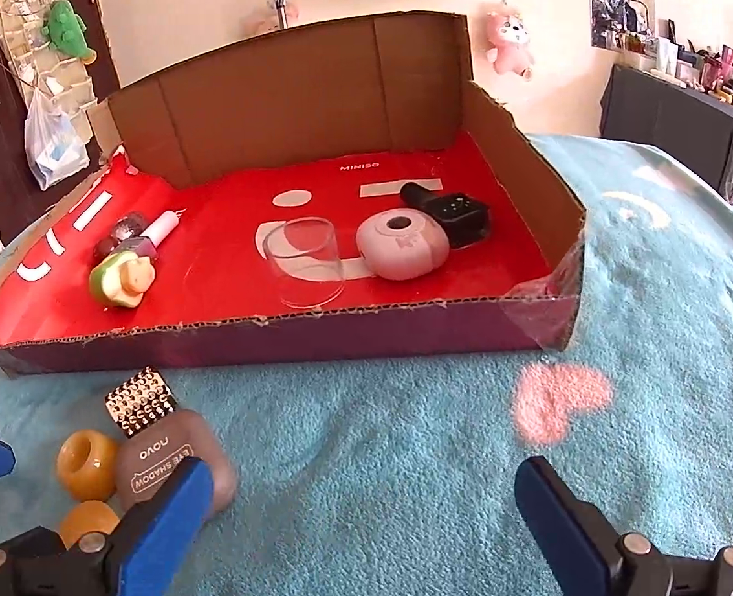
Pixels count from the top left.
Which one is less deep in the scene, the spot at pixel (213,214) or the case @ (167,455)?
(1) the spot at pixel (213,214)
(2) the case @ (167,455)
2
which is deeper the spot at pixel (62,322) or the red-lined tray @ (264,335)
(1) the red-lined tray @ (264,335)
(2) the spot at pixel (62,322)
2
Depth ordering question: the spot at pixel (647,285) in front of the spot at pixel (433,90) relative to the camera?
(1) No
(2) Yes
2
Where along the depth axis is the spot at pixel (112,468), counting from the camera?
(1) 5.4 inches
(2) 2.7 inches
1
I'd like to know the distance between the spot at pixel (647,285) and the case @ (167,455).
(1) 22.6 inches
(2) 10.3 inches
2
What's the distance to the spot at pixel (85,176) from the camera position?
(1) 85.1 inches
(2) 39.5 inches
2
Compute the depth of the spot at pixel (426,259) in camera coordinates.
(1) 15.8 inches
(2) 63.6 inches
(3) 31.7 inches
(4) 7.9 inches
4
